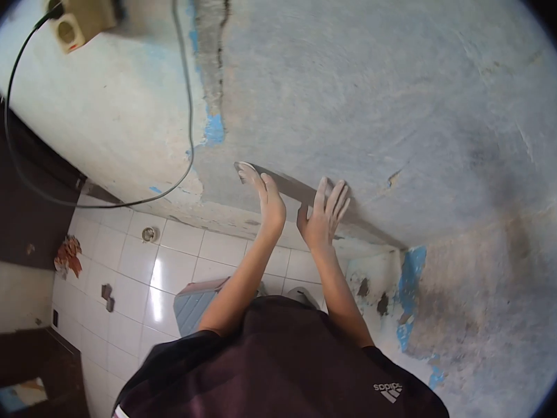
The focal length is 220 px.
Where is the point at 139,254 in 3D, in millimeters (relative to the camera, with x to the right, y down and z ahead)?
(-935, 304, 1202)

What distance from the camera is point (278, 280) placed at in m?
1.377

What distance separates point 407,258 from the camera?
85.7 centimetres

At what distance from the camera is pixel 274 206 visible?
42.0 cm

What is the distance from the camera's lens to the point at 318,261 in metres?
0.473

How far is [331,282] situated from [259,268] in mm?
166

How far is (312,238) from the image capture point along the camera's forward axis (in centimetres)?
48.0

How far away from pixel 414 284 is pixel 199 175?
938 mm

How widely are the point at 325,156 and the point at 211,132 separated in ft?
0.690

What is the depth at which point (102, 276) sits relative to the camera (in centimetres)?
113.5

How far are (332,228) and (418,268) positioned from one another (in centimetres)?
59.5

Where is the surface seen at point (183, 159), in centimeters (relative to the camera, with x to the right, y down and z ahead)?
(-22.5, -12.0, 46.9)

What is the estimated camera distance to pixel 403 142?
284mm

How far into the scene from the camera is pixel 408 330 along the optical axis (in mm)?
676

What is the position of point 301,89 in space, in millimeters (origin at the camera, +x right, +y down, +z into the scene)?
(30, -152, 244)

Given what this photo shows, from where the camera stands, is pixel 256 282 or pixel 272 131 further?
pixel 256 282

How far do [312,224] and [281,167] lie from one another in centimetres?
14.5

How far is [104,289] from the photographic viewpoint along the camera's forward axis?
42.43 inches

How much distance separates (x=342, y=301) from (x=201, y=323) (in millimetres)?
290
